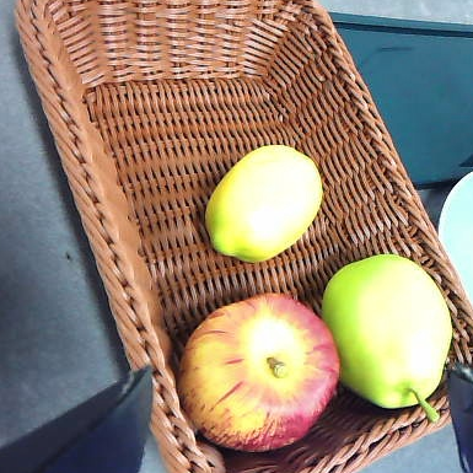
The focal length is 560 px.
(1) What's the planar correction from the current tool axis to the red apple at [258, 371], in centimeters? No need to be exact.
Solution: In the tool frame, pointing the fingers straight at the red apple at [258, 371] calls for a shift of 2 cm to the left and 5 cm down.
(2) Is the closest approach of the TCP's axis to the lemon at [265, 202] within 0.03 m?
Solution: Yes.
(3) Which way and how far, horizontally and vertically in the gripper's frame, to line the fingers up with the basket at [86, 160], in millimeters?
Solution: In the tool frame, pointing the fingers straight at the basket at [86, 160] calls for a shift of 101 mm to the left and 29 mm up.
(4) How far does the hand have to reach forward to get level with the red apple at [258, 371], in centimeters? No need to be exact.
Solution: Approximately 10 cm.
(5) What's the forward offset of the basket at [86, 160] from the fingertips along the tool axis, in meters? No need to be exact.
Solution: Approx. 0.15 m.
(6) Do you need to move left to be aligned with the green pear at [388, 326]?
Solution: No.
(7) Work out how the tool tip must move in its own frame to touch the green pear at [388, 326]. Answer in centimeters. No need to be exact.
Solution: Shift 4 cm to the right, 5 cm down and 14 cm forward.
